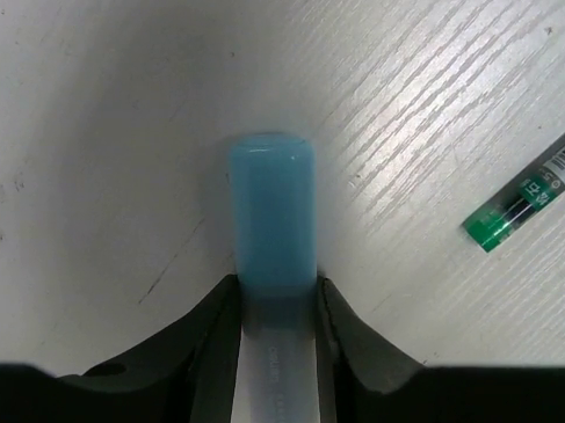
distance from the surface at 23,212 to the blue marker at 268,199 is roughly 0.081 m
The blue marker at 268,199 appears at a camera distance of 0.126 m.
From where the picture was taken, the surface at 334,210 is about 0.140 m away.
